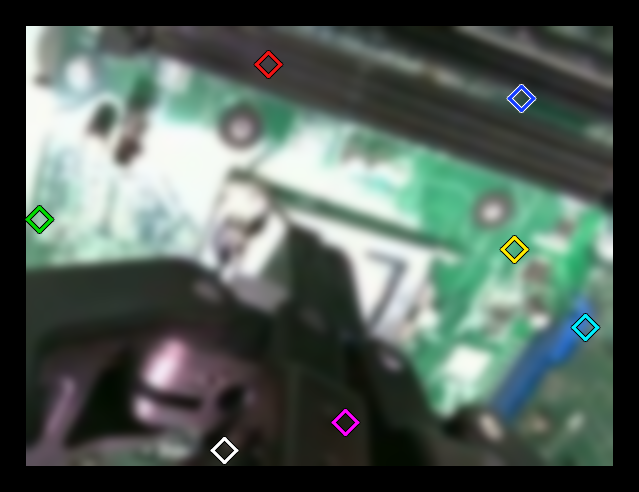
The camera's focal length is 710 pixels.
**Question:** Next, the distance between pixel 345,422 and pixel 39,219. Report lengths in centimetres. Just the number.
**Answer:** 13.7

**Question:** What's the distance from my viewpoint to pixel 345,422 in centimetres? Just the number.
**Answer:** 9.5

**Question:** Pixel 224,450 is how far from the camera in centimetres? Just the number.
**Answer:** 8.8

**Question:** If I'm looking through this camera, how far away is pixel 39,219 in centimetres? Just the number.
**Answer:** 19.8

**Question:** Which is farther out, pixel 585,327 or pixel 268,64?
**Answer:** pixel 585,327

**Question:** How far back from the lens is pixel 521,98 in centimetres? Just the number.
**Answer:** 19.3

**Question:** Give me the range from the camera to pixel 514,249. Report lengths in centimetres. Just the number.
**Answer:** 21.4

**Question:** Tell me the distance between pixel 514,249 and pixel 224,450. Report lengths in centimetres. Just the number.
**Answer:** 14.6

